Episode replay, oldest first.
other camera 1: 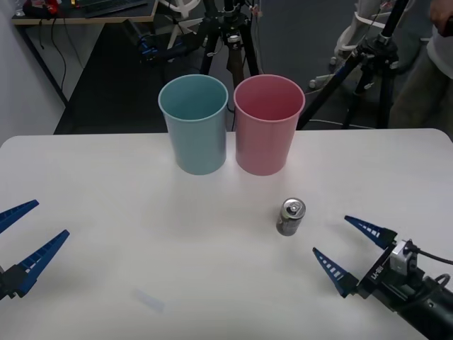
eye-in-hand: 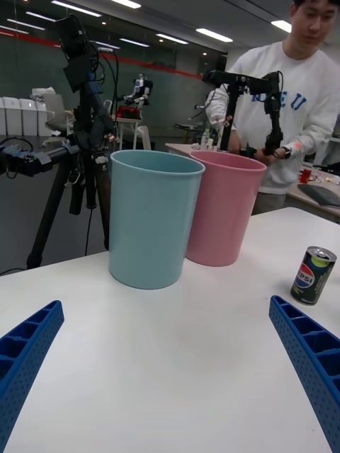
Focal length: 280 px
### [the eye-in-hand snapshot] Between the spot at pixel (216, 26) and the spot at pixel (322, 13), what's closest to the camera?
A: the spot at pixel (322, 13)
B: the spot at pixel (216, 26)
A: the spot at pixel (322, 13)

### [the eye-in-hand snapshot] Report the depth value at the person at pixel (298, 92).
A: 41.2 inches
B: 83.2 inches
A: 41.2 inches

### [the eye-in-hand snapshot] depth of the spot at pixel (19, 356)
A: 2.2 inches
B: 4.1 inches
B: 4.1 inches

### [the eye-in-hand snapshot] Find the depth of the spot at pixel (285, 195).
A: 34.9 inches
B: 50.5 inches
B: 50.5 inches

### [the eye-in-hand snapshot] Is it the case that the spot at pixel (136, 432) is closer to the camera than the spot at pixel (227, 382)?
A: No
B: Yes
B: Yes

